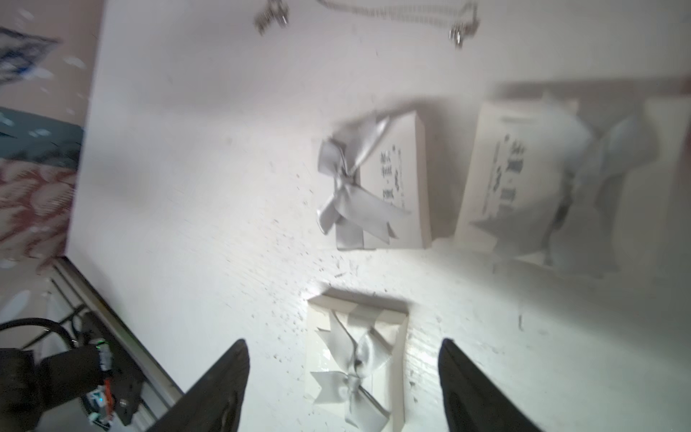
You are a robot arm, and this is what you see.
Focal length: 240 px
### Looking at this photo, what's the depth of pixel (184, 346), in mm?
I'd estimate 295 mm.

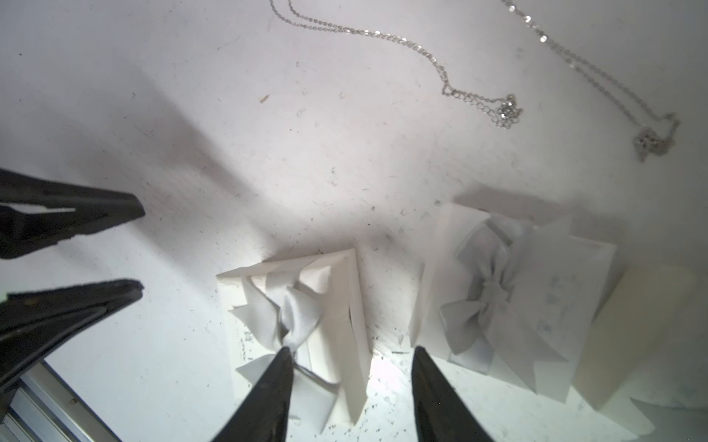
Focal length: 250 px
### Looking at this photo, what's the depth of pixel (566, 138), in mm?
I'd estimate 147 mm.

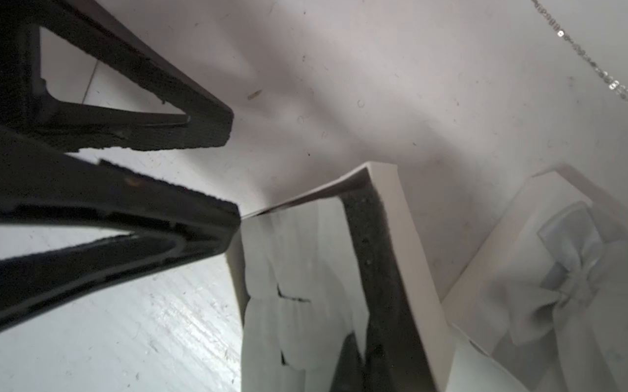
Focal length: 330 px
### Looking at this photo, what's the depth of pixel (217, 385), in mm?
I'd estimate 171 mm.

